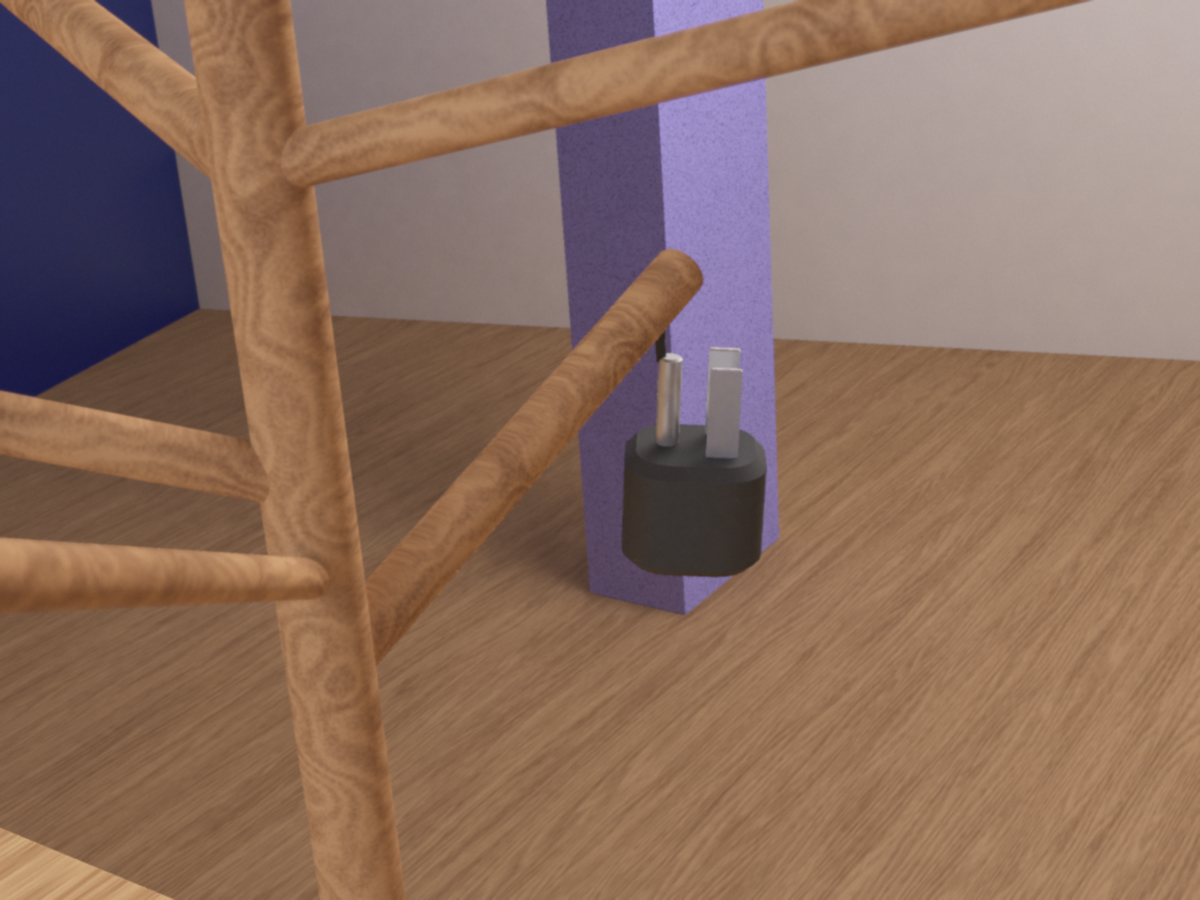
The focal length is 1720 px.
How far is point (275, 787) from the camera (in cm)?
218.0
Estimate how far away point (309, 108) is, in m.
3.927
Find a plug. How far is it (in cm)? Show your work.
Position in the image: (695, 481)
Edge pixels: (624, 459), (766, 464)
Size in pixels = sqrt((766 - 624)**2 + (464 - 459)**2) = 142 px
Actual size ~ 2.8 cm
Distance = focal length * actual size / size in pixels = 1720 * 2.8 / 142 = 33.9 cm
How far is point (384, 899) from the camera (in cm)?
29.3
